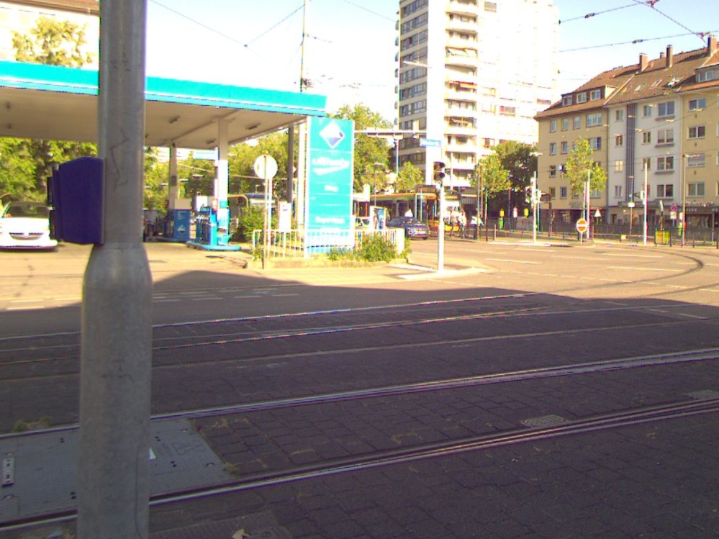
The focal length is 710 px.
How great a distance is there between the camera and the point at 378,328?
8.19 m

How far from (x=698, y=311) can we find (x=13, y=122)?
29.9 meters

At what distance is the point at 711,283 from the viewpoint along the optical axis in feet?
45.2

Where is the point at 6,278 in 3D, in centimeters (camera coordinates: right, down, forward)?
(-696, 14, 1489)

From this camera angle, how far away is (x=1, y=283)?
560 inches

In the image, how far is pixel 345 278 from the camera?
15.9m

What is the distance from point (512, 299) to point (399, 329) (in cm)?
359

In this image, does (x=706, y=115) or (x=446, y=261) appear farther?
(x=706, y=115)

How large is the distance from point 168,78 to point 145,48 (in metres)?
21.7

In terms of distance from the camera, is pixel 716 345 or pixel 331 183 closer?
pixel 716 345

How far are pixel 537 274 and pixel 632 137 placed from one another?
6536cm

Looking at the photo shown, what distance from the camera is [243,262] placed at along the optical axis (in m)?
18.1

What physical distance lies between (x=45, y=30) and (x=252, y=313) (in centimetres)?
5166

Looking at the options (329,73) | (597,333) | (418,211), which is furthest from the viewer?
(418,211)

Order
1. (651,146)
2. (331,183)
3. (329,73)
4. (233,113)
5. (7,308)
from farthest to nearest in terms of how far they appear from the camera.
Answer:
(651,146), (329,73), (233,113), (331,183), (7,308)

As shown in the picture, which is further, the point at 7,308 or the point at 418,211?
the point at 418,211

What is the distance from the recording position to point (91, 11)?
1587 millimetres

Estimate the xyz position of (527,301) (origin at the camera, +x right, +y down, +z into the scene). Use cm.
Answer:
(261, 48, 1088)

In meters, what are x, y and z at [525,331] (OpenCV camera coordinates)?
(1.94, 0.70, 8.19)

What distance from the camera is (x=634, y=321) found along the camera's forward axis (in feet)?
29.6

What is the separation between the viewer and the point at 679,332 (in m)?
8.01

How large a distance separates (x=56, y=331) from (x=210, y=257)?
1161 centimetres

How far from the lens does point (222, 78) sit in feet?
74.3
